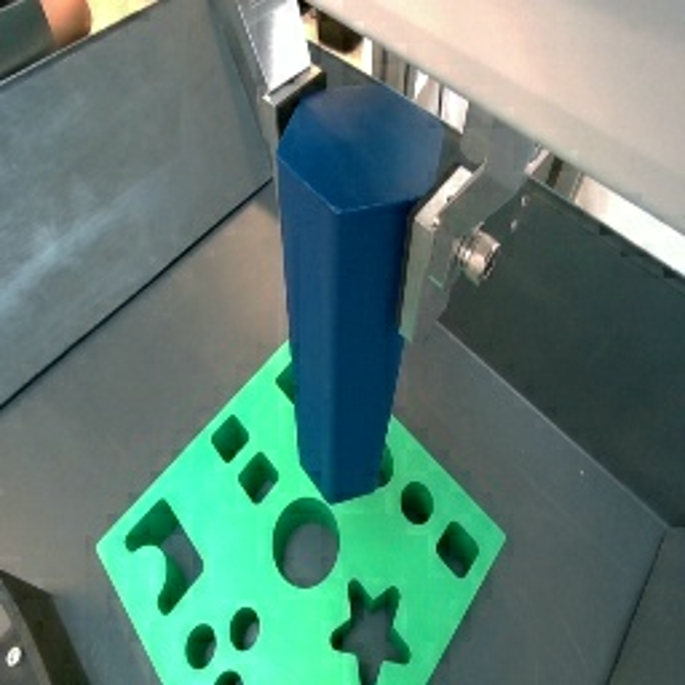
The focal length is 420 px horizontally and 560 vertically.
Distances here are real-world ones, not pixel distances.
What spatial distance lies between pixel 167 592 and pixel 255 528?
0.249 feet

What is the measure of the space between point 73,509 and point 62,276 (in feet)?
0.637

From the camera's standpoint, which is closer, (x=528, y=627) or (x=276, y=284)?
(x=528, y=627)

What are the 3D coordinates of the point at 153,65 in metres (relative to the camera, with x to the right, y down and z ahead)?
(-0.215, -0.247, 0.492)

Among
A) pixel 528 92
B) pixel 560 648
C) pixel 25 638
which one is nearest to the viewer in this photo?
pixel 528 92

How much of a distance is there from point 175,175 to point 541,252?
0.422m

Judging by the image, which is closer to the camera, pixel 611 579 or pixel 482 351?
pixel 611 579

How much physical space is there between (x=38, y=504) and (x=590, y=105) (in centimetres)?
48.2

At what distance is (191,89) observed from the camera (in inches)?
20.52

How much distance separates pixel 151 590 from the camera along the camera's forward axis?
1.022 feet

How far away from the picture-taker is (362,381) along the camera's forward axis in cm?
16.0

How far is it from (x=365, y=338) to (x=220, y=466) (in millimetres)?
248

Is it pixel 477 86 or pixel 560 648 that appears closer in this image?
pixel 477 86

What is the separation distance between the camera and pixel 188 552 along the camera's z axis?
364 millimetres

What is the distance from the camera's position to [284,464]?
35.3 cm

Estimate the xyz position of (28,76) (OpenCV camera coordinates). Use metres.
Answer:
(-0.311, -0.203, 0.420)

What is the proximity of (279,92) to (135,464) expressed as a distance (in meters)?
0.365

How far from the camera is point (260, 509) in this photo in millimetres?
336

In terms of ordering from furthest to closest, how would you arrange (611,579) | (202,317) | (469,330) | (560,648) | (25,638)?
(202,317), (469,330), (611,579), (560,648), (25,638)

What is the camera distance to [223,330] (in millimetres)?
479

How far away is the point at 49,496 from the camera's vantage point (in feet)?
1.302

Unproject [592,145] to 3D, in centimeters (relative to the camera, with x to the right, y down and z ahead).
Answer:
(4.1, -2.3, 6.6)

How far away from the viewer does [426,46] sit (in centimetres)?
8.0
